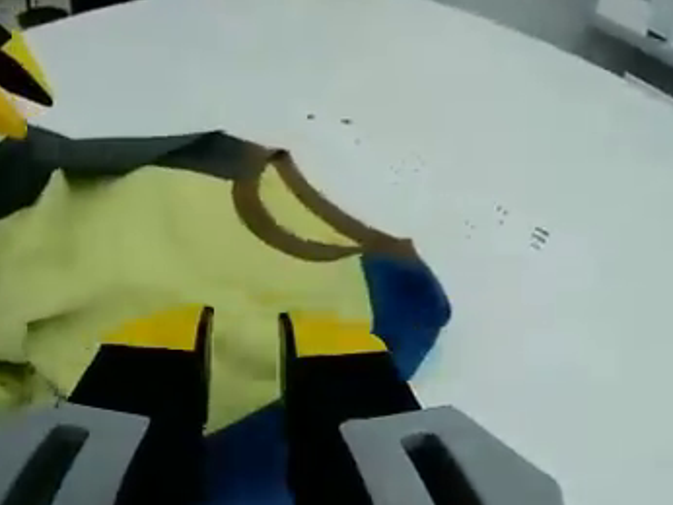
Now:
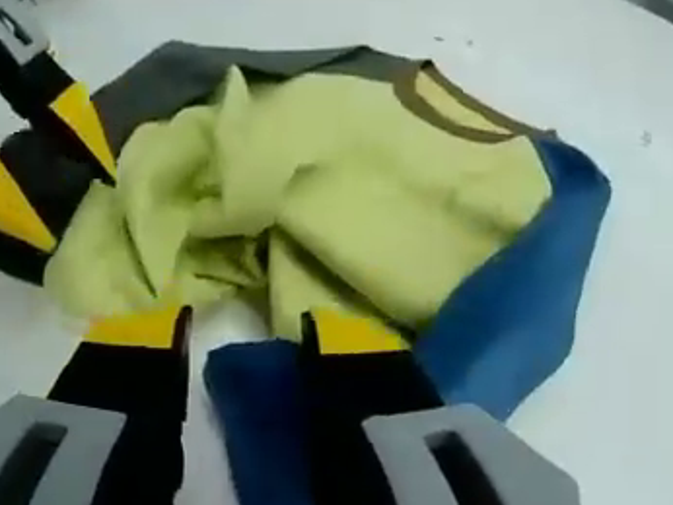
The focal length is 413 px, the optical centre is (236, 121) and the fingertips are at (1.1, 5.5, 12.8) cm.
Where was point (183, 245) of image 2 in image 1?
out of view
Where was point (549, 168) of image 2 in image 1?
[375, 295]
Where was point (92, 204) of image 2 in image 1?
out of view
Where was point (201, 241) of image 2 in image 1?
out of view
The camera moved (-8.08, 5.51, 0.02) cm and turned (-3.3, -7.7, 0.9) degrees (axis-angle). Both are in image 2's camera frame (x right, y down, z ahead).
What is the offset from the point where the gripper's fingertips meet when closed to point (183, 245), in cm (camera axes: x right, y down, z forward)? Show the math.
Same point in image 1: out of view, so can't triangulate
Depth by eye ≈ 17.0 cm
Right of the camera ≈ -2.3 cm
Down from the camera ≈ 5.3 cm
From the fingertips = (right, down, depth) - fingertips = (-2.3, 5.3, 17.0) - (1.1, 5.5, 12.8) = (-3.4, -0.2, 4.2) cm
Between the fingers? no
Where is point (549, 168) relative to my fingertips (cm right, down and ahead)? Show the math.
Same point in image 1: (375, 295)
Lens distortion: too large to triangulate
Depth by eye ≈ 19.8 cm
Right of the camera ≈ 19.1 cm
Down from the camera ≈ 2.9 cm
From the fingertips = (right, down, depth) - fingertips = (19.1, 2.9, 19.8) - (1.1, 5.5, 12.8) = (18.0, -2.6, 7.0) cm
Between the fingers? no
